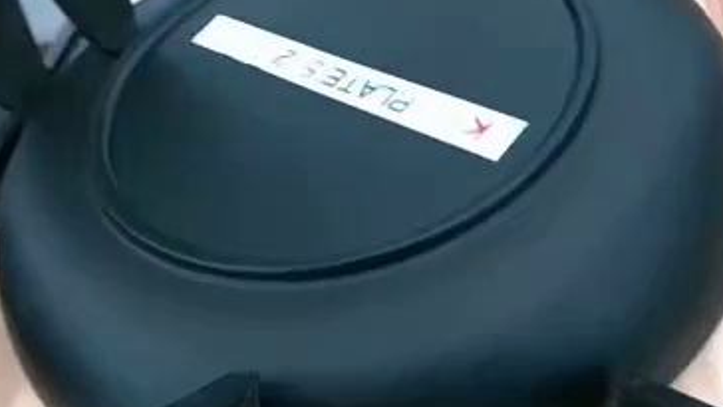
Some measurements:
1. Tell me the gap between the fingertips and the plate seen at (392, 179). Use centimetres.
4.2 centimeters
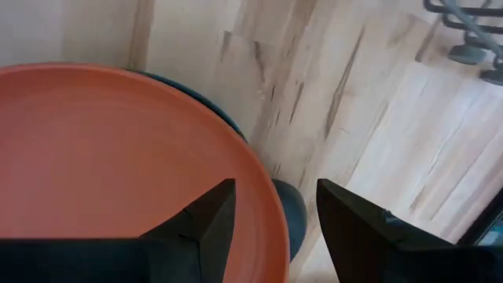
2. Tell me the gap between the fingertips and the teal plate seen at (292, 214). Use centimetres.
10.7 centimeters
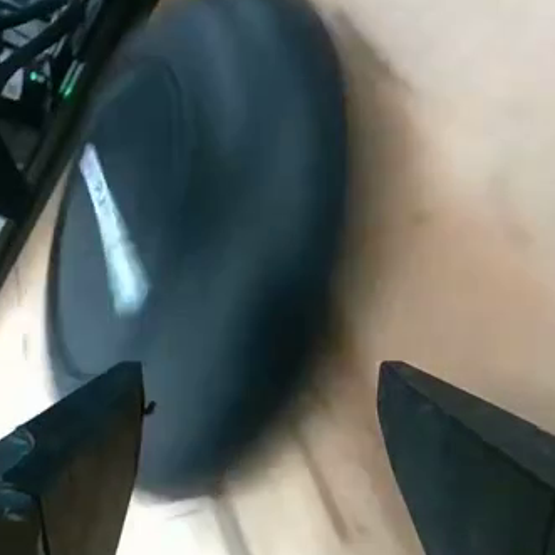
3. Tell me the gap between the fingertips and the plate seen at (200, 237). Use centimetres.
7.3 centimeters
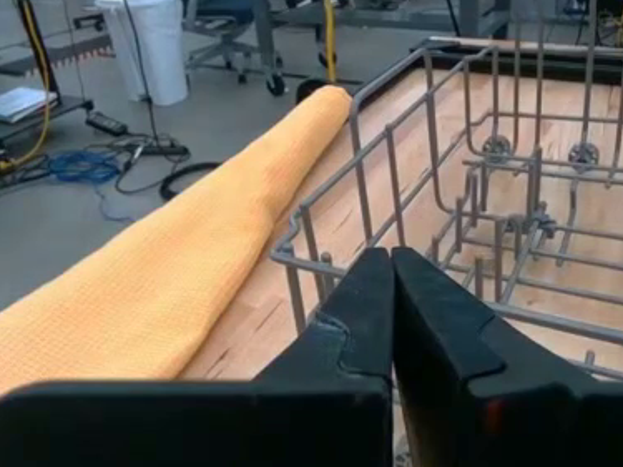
4. Tell me the gap between the fingertips and the folded orange cloth seen at (127, 290). Use centimetres.
25.8 centimeters
